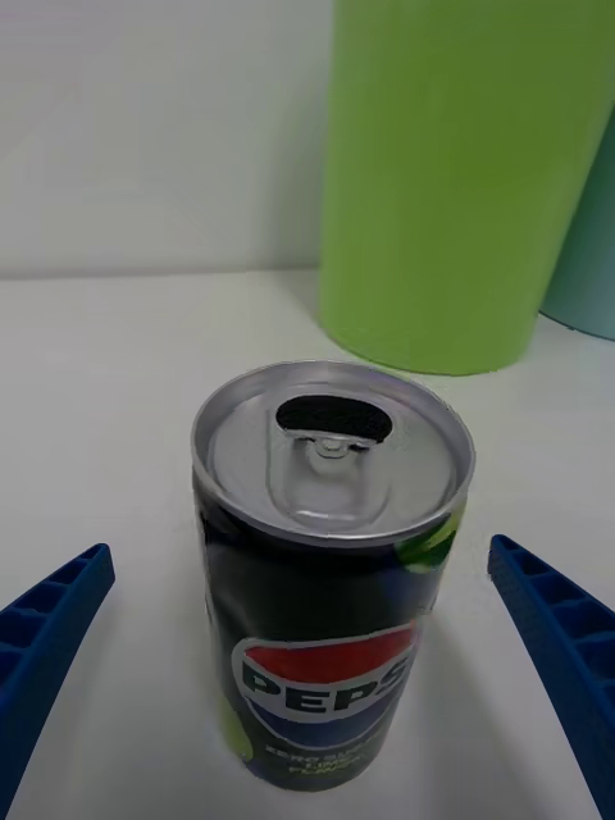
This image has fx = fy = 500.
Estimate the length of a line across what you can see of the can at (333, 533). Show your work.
Physical size ≈ 10.9 cm
Opposite edges: (333, 363), (333, 787)
Apparent size = 787 - 363 = 424 px
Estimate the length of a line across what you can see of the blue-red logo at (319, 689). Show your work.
Physical size ≈ 3.7 cm
Opposite edges: (245, 697), (404, 682)
Apparent size = √((404 - 245)² + (697 - 682)²) = 160 px
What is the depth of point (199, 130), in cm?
37.1
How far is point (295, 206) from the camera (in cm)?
41.5
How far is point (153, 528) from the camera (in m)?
0.203
